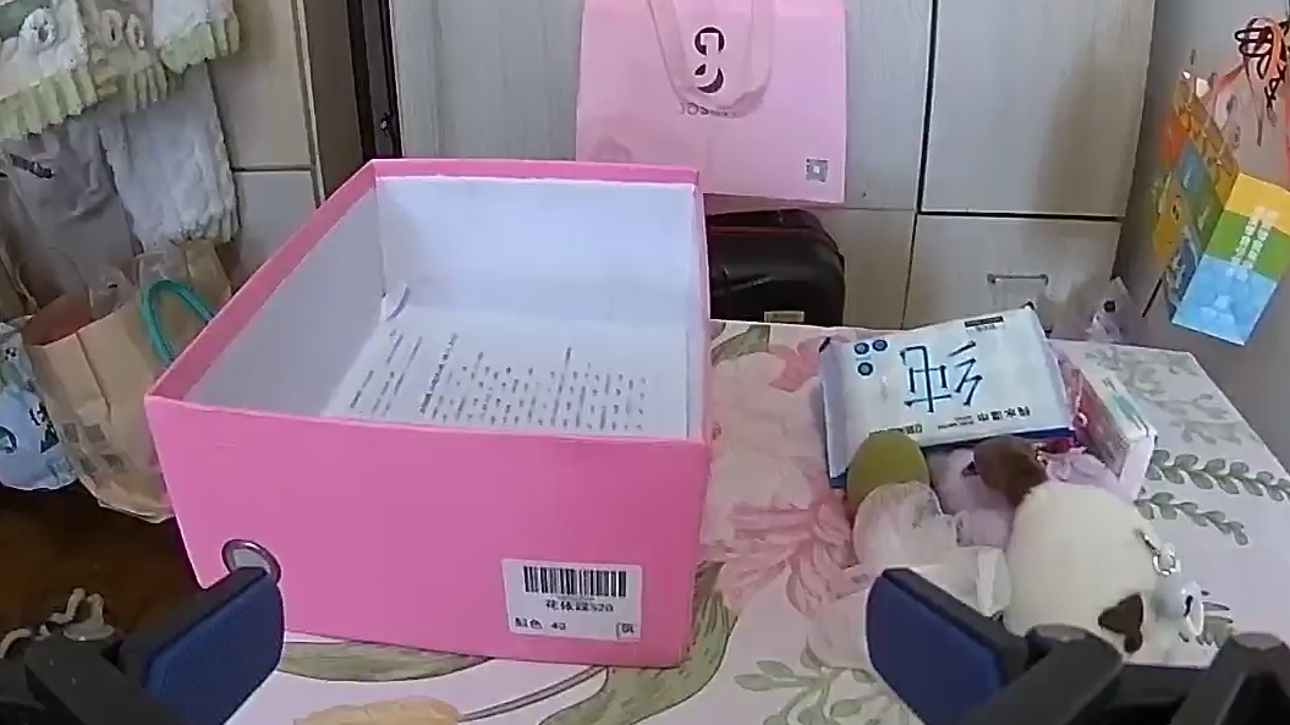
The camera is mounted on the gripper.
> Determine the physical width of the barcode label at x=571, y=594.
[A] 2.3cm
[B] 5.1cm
B
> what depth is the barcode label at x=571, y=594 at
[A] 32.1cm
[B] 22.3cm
A
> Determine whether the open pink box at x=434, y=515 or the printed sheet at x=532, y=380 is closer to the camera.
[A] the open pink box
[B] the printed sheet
A
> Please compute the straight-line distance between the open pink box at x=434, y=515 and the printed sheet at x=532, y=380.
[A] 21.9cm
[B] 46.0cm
A
